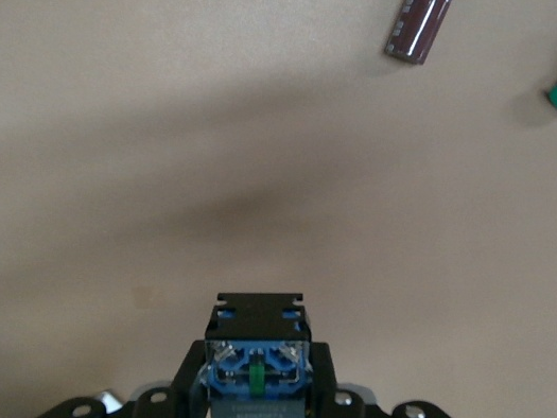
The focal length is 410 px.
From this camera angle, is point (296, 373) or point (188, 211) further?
point (188, 211)

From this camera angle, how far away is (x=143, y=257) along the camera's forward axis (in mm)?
365

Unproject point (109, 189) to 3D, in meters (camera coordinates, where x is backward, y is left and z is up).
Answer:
(-0.343, 0.139, 0.016)

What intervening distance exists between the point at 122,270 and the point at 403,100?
0.922 feet

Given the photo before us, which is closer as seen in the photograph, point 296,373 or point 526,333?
point 296,373

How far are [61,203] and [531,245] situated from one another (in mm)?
421

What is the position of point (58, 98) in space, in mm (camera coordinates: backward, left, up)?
(-317, 167, 85)

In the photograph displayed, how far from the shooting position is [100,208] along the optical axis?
34.8cm

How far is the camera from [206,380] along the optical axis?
142 millimetres

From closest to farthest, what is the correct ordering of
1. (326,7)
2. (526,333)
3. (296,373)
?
(296,373) → (326,7) → (526,333)

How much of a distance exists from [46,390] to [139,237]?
0.200m

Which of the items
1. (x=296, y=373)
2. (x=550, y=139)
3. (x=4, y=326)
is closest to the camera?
(x=296, y=373)

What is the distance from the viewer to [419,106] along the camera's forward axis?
328mm

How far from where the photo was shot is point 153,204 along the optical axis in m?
0.349

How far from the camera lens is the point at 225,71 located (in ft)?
1.033

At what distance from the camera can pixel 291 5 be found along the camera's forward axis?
30.1 centimetres

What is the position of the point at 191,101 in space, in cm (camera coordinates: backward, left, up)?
(-32.1, 6.7, 8.3)

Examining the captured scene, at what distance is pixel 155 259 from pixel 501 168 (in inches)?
12.31

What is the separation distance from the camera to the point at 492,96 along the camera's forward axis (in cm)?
32.7

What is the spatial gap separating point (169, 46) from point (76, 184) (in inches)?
5.32

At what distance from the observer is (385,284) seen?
383 millimetres

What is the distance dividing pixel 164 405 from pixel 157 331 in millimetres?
298
